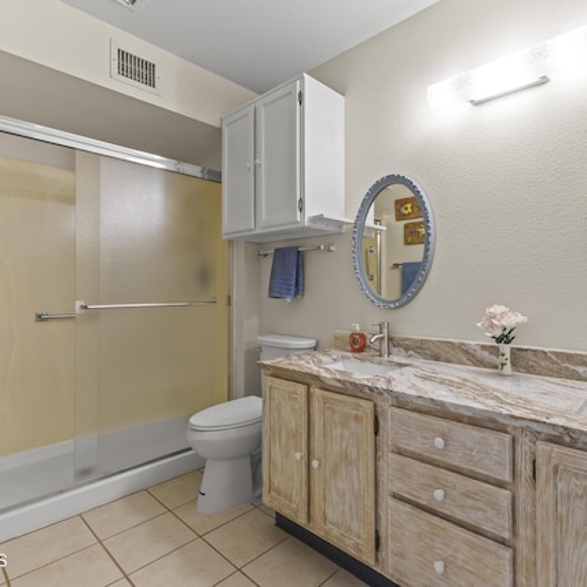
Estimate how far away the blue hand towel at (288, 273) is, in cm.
232.2
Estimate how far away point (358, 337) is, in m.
1.959
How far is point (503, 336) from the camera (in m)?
1.476
